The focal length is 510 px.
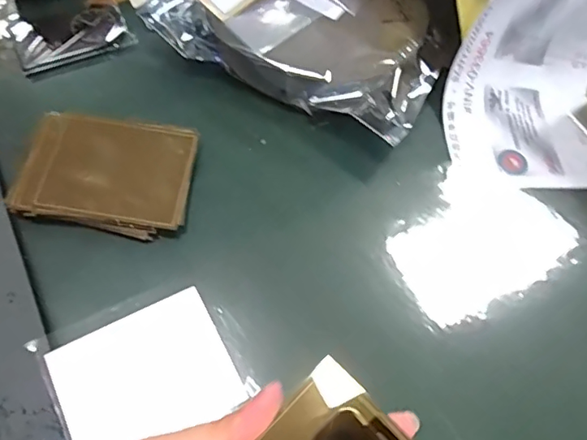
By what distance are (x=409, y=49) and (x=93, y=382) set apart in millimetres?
328

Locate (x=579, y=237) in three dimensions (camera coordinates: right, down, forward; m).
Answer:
(0.213, 0.013, 0.392)

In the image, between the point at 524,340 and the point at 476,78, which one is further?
the point at 476,78

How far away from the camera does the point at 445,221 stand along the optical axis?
1.285 ft

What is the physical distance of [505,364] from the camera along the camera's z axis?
358mm

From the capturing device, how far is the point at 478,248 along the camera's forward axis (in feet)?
1.275

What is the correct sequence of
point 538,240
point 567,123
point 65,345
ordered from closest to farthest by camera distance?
point 65,345 → point 538,240 → point 567,123

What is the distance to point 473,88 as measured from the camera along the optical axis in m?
0.427

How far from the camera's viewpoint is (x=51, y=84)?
40.5cm

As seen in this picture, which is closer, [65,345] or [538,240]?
[65,345]

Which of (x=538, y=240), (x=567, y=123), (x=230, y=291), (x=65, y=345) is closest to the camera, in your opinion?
(x=65, y=345)

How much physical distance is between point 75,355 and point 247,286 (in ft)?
0.384

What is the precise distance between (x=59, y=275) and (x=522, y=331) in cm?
31.9

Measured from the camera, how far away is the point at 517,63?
0.432m

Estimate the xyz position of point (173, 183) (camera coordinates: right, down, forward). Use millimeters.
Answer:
(-84, -26, 357)

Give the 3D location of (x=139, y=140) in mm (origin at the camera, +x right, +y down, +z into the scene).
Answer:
(-111, -57, 366)

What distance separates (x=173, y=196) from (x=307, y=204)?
0.097m

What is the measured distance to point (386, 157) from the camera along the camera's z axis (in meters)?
0.394

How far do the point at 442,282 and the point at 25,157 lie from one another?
1.037 feet

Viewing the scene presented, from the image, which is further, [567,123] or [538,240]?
[567,123]

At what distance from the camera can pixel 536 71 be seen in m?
0.440

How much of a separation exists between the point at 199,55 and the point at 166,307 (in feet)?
0.651

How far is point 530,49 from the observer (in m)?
0.429
